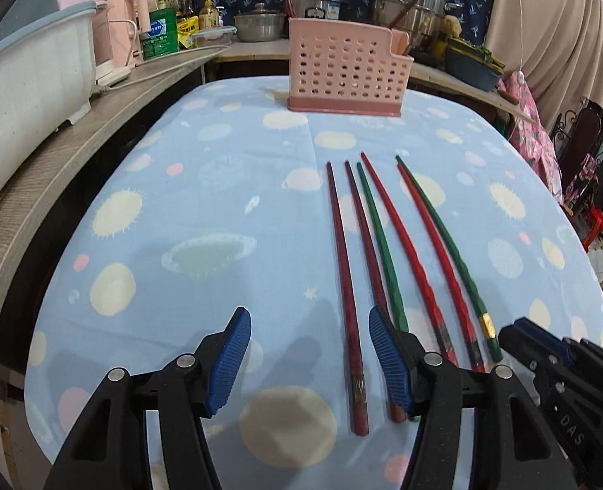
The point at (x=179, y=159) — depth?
259 mm.

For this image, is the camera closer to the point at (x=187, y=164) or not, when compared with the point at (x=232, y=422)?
No.

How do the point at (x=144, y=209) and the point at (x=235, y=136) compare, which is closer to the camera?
The point at (x=144, y=209).

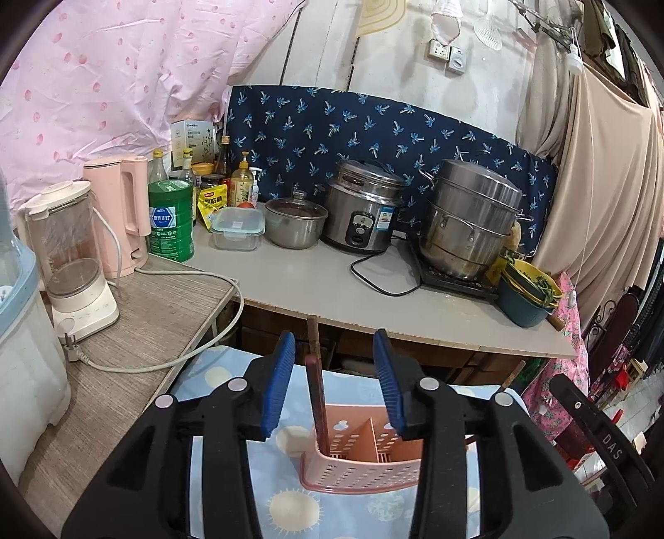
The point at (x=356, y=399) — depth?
386 mm.

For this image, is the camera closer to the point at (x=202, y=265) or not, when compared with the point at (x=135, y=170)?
No.

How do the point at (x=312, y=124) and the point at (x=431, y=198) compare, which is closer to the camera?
The point at (x=431, y=198).

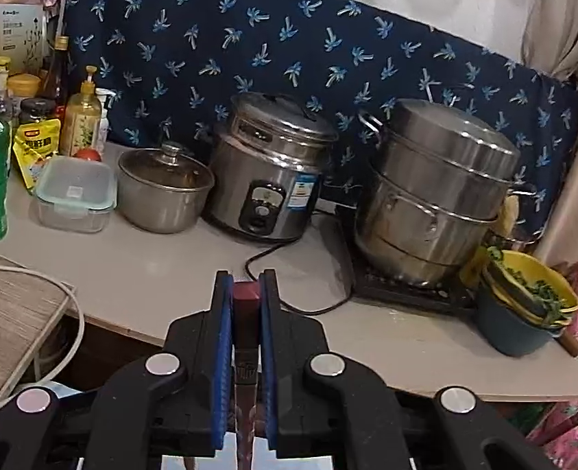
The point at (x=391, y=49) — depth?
929 mm.

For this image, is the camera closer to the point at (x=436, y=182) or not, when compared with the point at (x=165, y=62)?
Yes.

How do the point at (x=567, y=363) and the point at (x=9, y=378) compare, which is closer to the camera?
The point at (x=9, y=378).

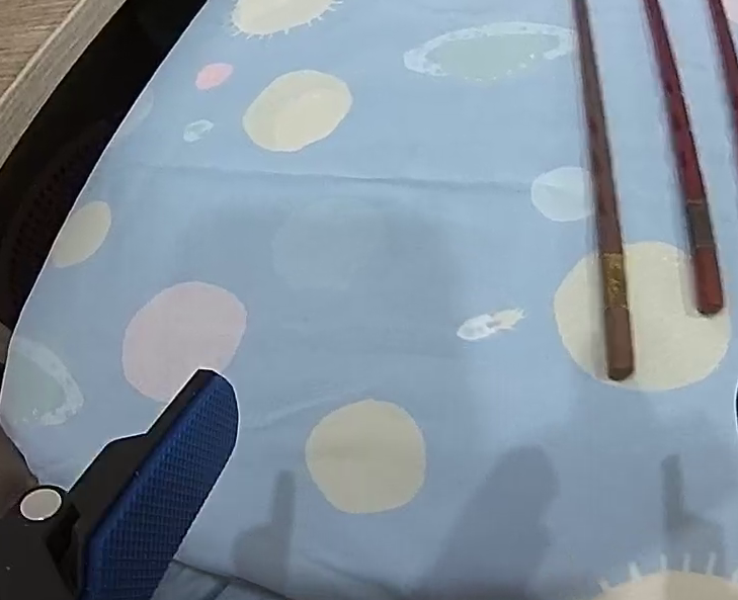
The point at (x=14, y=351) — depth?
235 mm.

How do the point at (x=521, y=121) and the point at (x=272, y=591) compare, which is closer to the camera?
The point at (x=272, y=591).

